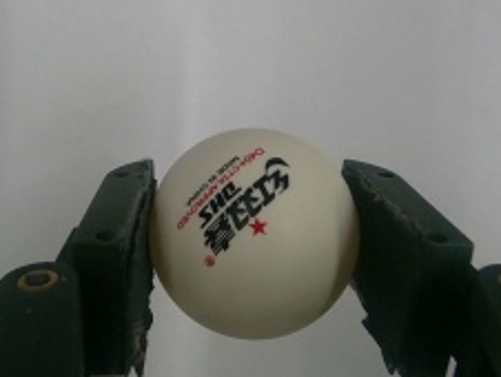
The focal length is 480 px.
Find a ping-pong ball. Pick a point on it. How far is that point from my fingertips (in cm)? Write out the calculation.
Where the fingertips would meet: at (247, 200), depth ≈ 11.4 cm
Ping-pong ball: at (253, 220), depth ≈ 6.7 cm
Ahead = object depth − fingertip depth = 6.7 − 11.4 = -4.7 cm
Right of the fingertips ≈ -0.3 cm
Down from the fingertips ≈ 0.0 cm
Straight-line distance = √(ahead² + right² + down²) = √((-4.7)² + (-0.3)² + 0.0²) = 4.7 cm
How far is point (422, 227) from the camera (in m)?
0.07
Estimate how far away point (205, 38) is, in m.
0.18
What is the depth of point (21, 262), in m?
0.18
